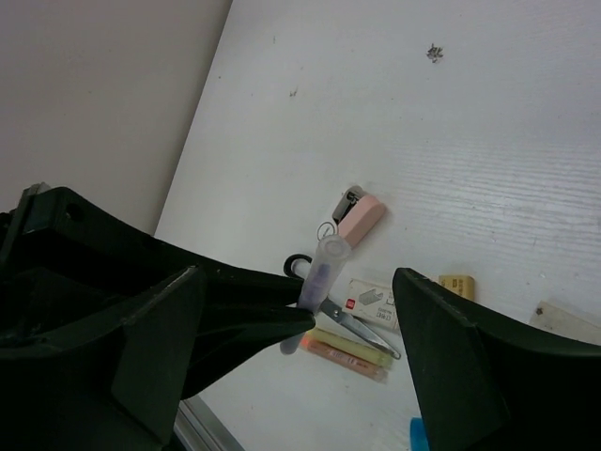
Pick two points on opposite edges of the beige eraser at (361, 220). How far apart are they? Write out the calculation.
Physical size: about 2.5 cm
Edge pixels: (350, 210), (370, 228)
Apparent size = sqrt((370 - 350)^2 + (228 - 210)^2) = 27 px
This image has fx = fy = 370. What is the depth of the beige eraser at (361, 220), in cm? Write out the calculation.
Distance from the camera = focal length * physical size / apparent size = 370 * 2.5 / 27 = 34.3 cm
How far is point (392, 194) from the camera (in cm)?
33.9
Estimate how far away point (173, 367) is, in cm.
11.6
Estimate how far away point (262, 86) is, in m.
0.55
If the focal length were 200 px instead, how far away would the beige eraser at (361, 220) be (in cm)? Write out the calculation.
Distance from the camera = focal length * physical size / apparent size = 200 * 2.5 / 27 = 18.5 cm
